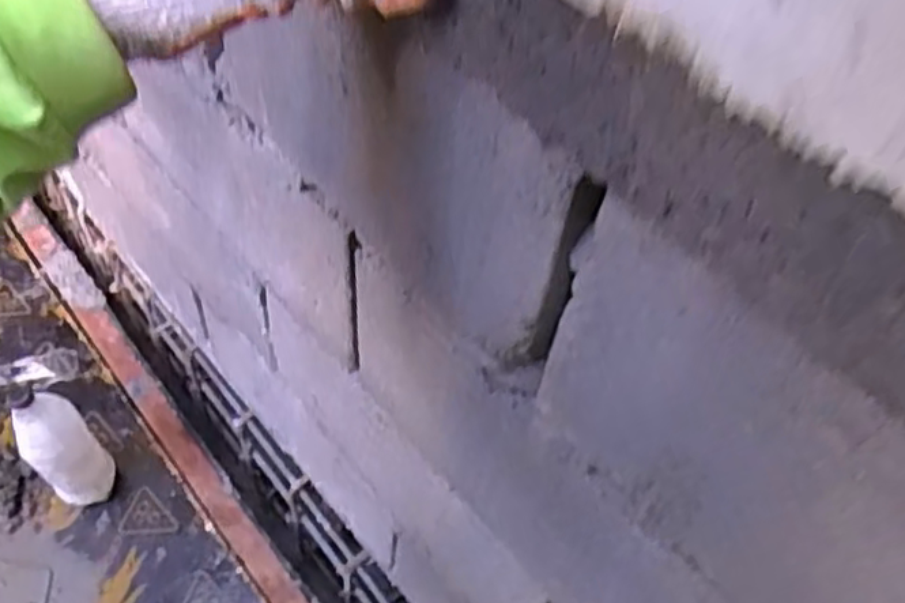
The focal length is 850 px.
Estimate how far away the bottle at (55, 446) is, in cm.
120.9
